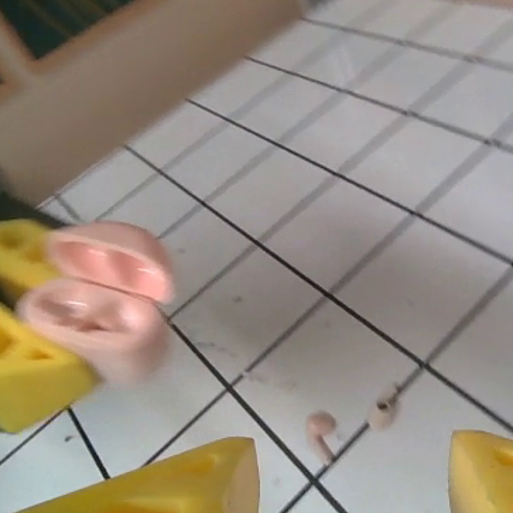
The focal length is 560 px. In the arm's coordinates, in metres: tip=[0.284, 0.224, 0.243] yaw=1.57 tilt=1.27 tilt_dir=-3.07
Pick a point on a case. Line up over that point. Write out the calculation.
Case: pixel (102, 314)
Where the gripper would land: below the image
Offset right in the image ≈ -0.085 m
Offset up in the image ≈ 0.071 m
Image right, in the arm's axes = (cos(yaw), sin(yaw)) = (cos(1.57), sin(1.57)) = (0.001, 1.000)
Image up, in the arm's axes = (-sin(yaw), cos(yaw)) = (-1.000, 0.001)
Move = offset right · image right + offset up · image up = -0.085 · (0.001, 1.000) + 0.071 · (-1.000, 0.001) = (-0.071, -0.085) m
Target = tip + move = (0.284, 0.224) + (-0.071, -0.085) = (0.213, 0.139) m
Length of the move = √((-0.071)² + (-0.085)²) = 0.111 m
Lined up before the move (within 0.02 m)? 0.111 ≥ 0.02, so no
